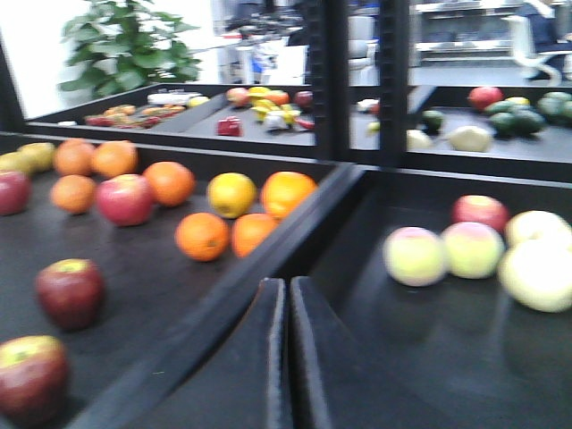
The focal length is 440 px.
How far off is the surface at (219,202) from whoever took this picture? about 79.1 cm
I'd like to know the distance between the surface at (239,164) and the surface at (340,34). about 33.6 cm
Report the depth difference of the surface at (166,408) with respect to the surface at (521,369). about -39.2 cm
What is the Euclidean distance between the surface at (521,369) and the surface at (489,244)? about 17.6 cm
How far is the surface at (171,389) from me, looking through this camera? about 37.3 cm
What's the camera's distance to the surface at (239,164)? about 96.3 cm
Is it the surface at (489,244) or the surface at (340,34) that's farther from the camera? the surface at (340,34)
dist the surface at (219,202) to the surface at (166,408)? about 73.6 cm
